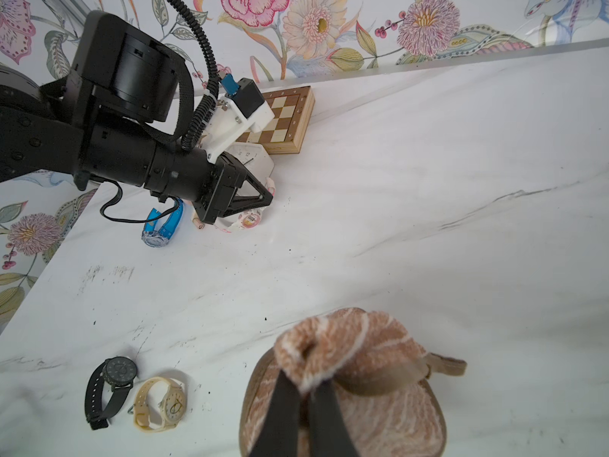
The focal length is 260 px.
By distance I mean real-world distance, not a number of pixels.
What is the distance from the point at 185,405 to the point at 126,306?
0.20 metres

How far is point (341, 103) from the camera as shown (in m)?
0.45

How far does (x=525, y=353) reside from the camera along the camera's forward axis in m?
0.23

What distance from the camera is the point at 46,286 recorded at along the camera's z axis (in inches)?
20.49

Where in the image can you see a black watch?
[110,389]

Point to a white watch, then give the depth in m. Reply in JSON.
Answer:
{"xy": [248, 219], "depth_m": 0.378}

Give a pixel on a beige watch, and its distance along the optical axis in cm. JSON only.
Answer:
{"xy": [164, 403], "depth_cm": 29.7}

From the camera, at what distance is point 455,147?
336mm

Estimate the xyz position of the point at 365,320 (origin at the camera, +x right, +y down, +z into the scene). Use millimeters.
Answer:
(24, 33, 101)

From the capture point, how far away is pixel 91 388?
359mm

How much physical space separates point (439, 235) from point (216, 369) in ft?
1.02

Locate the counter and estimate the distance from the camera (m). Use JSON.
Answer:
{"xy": [458, 237], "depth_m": 0.290}

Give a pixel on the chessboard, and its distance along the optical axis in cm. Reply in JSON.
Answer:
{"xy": [288, 119], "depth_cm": 43.3}

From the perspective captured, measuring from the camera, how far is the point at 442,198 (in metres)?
0.31

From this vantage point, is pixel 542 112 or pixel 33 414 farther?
pixel 33 414

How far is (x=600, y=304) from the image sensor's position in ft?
0.75

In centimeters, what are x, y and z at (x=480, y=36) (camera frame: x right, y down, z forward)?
(27.9, -28.3, 39.6)

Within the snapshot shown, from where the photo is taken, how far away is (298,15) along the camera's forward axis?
0.46 m

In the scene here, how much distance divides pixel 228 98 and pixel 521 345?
1.164ft

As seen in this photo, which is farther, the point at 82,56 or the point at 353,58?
the point at 353,58

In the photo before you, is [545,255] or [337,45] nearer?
[545,255]

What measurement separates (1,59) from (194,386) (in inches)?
28.22

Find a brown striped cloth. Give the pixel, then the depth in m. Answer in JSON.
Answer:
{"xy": [359, 348], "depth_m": 0.092}
